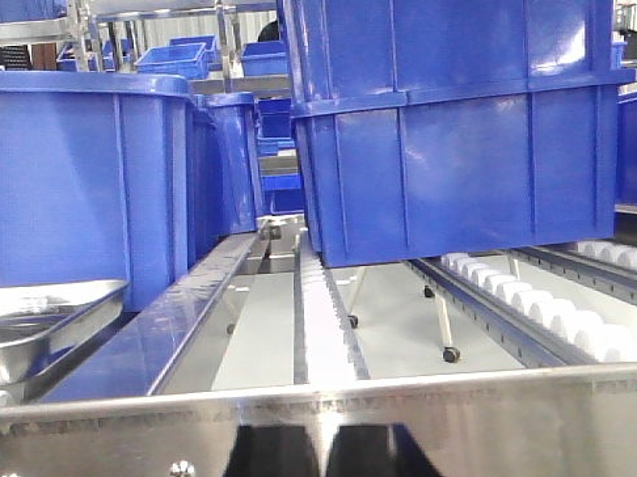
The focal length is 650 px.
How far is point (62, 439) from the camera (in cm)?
22.2
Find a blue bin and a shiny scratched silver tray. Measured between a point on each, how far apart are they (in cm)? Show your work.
Blue bin: pixel (33, 177), depth: about 47.2 cm
Shiny scratched silver tray: pixel (45, 313), depth: about 44.8 cm
Difference across the image: about 10.0 cm
Depth difference = 47.2 - 44.8 = 2.4 cm
Total distance = sqrt(difference across the image^2 + depth difference^2) = sqrt(10.0^2 + 2.4^2) = 10.3 cm
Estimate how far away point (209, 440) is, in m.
0.218
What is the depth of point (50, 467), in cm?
21.7
